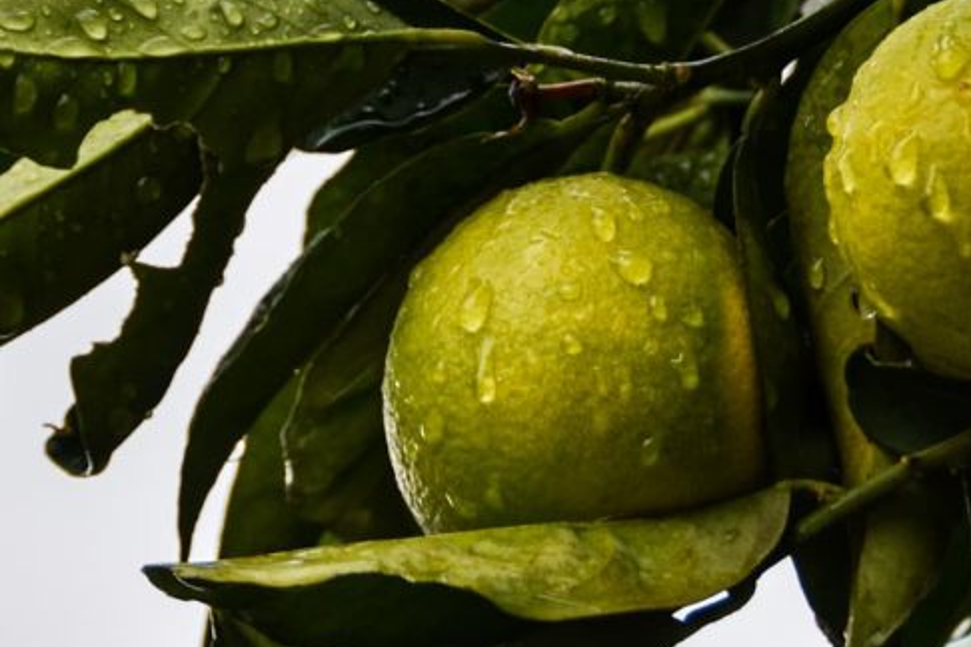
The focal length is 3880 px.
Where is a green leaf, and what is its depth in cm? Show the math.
Position in the image: (484, 580)
Edge pixels: (168, 594), (772, 546)
Span in pixels = √((772 − 168)² + (594 − 546)²) = 606 px
Actual span ≈ 9.9 cm
Depth = focal length × actual span / span in pixels = 3880 × 9.9 / 606 = 63.4 cm
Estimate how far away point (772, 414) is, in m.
0.708
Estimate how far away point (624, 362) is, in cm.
67.5
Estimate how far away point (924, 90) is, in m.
0.652
